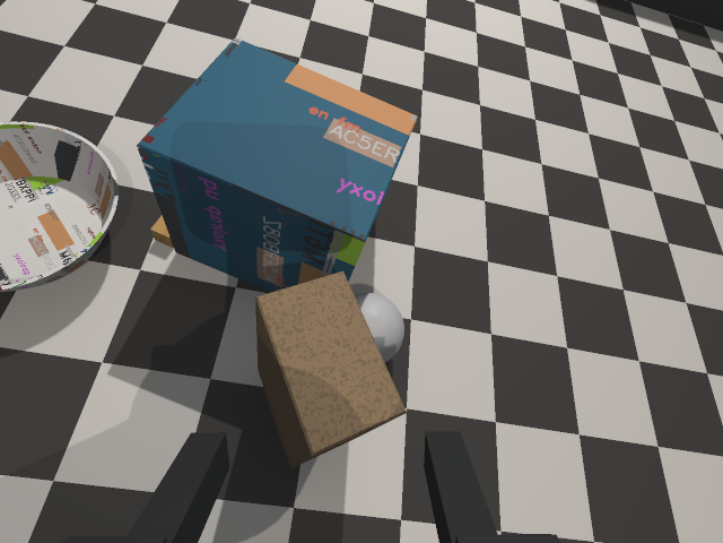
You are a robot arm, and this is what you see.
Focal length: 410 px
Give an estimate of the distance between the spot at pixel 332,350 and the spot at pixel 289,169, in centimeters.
9
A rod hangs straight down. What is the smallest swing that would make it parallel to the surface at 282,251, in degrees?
0
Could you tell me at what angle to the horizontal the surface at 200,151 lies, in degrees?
0
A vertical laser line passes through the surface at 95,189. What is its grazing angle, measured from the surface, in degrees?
30
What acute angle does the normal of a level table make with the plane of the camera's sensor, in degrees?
60
